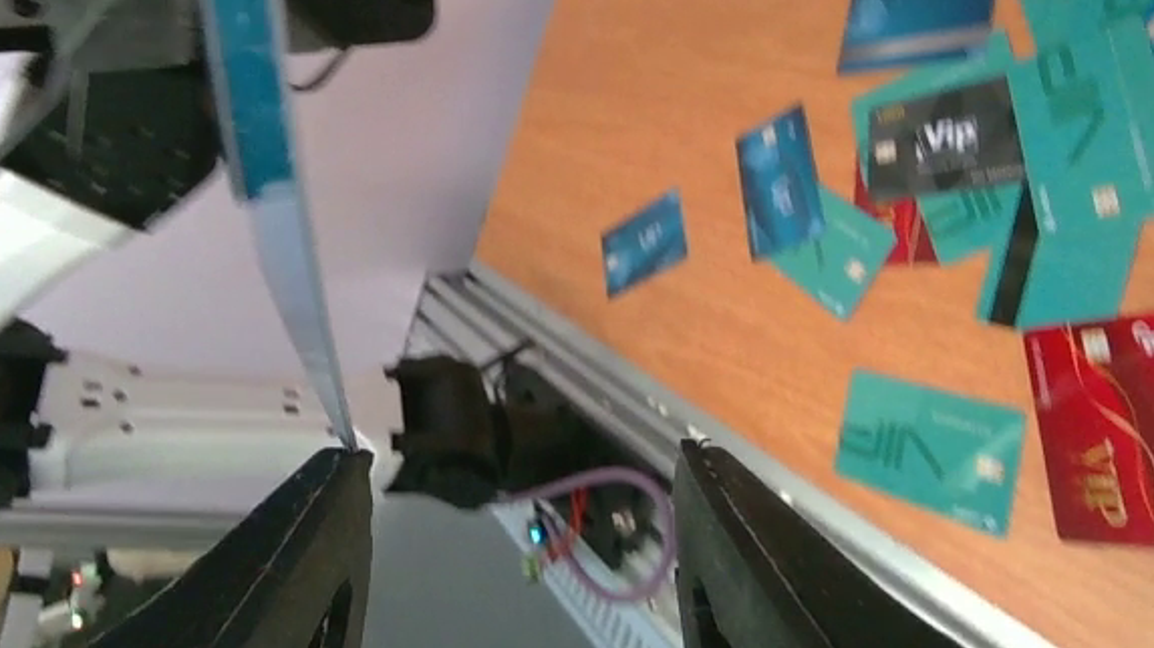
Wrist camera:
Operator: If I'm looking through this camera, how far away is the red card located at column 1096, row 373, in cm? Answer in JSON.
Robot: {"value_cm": 31.1}
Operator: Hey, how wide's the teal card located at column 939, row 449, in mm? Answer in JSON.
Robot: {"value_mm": 52}
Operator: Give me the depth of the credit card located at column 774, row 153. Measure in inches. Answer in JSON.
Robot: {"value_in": 18.9}
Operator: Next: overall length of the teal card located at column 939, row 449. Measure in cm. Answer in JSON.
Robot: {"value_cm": 8.2}
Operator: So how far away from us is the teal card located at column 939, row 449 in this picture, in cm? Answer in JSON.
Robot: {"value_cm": 35.7}
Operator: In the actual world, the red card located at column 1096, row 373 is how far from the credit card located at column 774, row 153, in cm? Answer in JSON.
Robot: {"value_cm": 21.0}
